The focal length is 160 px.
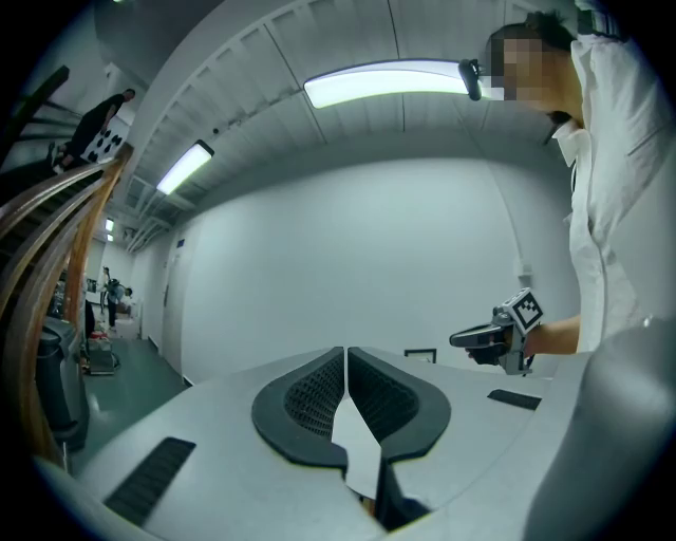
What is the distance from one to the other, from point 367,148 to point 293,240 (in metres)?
0.961

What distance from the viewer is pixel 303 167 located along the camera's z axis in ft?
4.136

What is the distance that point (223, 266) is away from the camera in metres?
1.259

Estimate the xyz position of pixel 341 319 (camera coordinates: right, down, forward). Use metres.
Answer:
(-0.006, 0.279, 0.852)

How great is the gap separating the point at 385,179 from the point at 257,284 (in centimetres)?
117.8

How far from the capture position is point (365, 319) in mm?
814

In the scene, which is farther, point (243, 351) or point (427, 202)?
point (243, 351)

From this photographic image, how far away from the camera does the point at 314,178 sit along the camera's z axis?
1.187 meters

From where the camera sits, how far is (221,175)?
5.206 feet

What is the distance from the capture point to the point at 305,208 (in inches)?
44.20

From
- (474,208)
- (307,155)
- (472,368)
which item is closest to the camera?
(472,368)

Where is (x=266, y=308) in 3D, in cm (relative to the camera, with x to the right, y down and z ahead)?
(-51.8, 26.7, 101.0)

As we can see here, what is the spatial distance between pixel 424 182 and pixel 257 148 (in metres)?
1.604

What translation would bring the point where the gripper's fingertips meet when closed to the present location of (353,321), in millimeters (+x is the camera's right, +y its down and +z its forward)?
(49, 231, 721)

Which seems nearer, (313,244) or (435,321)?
(435,321)

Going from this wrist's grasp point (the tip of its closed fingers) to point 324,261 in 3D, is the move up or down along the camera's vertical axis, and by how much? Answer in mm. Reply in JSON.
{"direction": "up", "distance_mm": 99}

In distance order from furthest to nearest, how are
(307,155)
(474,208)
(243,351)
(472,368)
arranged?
(307,155) > (243,351) > (474,208) > (472,368)

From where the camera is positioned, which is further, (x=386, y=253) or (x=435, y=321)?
(x=386, y=253)

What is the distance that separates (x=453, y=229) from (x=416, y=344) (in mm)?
663

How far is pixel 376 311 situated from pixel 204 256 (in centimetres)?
183.0

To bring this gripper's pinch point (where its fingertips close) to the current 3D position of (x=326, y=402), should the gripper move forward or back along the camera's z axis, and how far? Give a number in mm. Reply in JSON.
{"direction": "back", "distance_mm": 30}

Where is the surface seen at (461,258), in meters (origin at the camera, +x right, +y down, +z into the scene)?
(0.637, -0.057, 0.745)

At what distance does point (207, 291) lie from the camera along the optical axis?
4.145 ft

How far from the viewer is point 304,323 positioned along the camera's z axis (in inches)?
35.68

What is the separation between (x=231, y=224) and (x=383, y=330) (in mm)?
1634

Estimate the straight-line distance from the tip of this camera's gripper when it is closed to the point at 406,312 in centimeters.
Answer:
74.7

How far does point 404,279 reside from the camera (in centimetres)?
80.9
